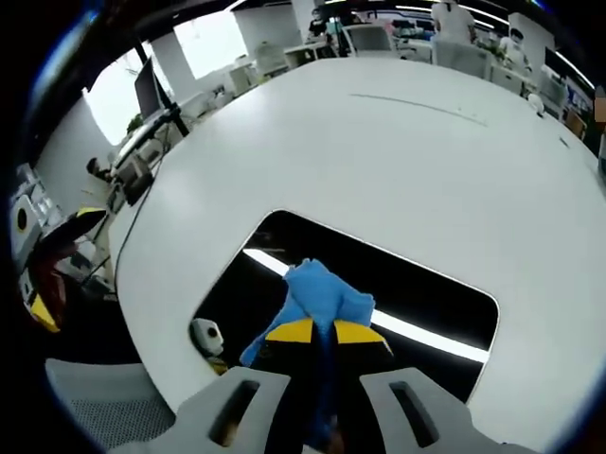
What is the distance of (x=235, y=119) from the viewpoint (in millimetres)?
414

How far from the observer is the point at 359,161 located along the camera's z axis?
8.58 inches

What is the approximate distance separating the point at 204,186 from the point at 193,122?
5.779 feet

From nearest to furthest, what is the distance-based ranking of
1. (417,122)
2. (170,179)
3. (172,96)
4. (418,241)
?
(418,241), (417,122), (170,179), (172,96)

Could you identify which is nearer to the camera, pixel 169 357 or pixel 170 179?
pixel 169 357

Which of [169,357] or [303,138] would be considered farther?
[303,138]

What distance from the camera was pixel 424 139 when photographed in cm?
22.1

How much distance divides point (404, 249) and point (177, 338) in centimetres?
22.9

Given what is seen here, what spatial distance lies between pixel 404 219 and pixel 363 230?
3.9 centimetres

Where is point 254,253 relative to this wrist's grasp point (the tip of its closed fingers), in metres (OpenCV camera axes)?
(-0.065, -0.035, 0.044)

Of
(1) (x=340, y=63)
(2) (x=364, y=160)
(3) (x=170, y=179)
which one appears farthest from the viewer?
(1) (x=340, y=63)

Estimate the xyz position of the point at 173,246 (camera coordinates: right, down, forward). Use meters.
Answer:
(-0.184, 0.019, 0.213)

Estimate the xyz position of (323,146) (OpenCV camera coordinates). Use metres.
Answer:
(0.011, -0.114, 0.249)

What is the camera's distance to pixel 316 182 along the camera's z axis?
0.212m

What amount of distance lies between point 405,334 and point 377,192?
0.131 m

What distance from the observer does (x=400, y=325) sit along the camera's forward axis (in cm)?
11.4

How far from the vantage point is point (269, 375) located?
2.16 inches

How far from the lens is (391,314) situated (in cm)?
12.0

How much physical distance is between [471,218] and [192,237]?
1.001 ft

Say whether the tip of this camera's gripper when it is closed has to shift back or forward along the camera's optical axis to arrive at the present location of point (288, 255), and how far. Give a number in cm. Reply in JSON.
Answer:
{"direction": "forward", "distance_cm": 3.6}

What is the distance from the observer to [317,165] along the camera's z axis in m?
0.229

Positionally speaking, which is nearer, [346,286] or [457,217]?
[346,286]

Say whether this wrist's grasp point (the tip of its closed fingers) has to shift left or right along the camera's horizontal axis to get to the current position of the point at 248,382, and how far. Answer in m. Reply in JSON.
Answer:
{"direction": "left", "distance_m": 0.034}

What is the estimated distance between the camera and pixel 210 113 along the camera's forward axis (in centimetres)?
336.1

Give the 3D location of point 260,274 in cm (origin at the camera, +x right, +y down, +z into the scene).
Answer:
(-4.5, 3.6, 16.0)

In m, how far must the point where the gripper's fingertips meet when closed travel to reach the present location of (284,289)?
0.041

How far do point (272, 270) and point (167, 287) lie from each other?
144mm
